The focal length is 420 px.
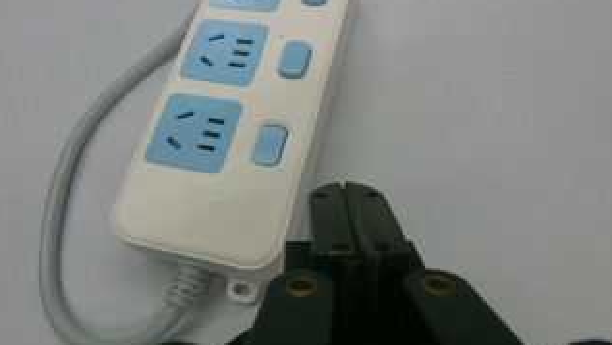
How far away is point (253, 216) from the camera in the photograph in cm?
15.6

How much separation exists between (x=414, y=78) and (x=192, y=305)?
14.7 centimetres

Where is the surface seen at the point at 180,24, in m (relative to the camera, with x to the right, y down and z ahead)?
(-0.071, -0.084, 0.241)

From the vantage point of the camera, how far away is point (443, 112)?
0.199 meters

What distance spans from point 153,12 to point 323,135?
13.6cm

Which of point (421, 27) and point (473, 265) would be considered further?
point (421, 27)

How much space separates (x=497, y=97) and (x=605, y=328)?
108 millimetres

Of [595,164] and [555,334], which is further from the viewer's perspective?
[595,164]

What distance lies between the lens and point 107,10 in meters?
0.252

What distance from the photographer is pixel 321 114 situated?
18.1cm

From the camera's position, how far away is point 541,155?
0.607 feet

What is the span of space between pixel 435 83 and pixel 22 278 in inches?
8.35

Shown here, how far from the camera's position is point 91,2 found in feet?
0.842

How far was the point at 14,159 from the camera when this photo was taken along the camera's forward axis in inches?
8.42

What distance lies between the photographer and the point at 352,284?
8.1cm

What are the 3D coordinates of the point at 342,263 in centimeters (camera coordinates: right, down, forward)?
(0.7, 1.8, 8.1)

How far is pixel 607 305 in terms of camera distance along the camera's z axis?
15.6cm

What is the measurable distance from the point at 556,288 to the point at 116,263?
0.603ft

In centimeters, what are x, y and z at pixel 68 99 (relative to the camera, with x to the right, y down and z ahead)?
(-12.7, -3.9, 22.6)

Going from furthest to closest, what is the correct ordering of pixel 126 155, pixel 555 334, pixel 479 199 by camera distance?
pixel 126 155
pixel 479 199
pixel 555 334

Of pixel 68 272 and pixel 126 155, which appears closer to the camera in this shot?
pixel 68 272

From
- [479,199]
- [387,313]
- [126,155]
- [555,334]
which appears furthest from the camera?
[126,155]

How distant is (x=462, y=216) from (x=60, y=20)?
9.89 inches
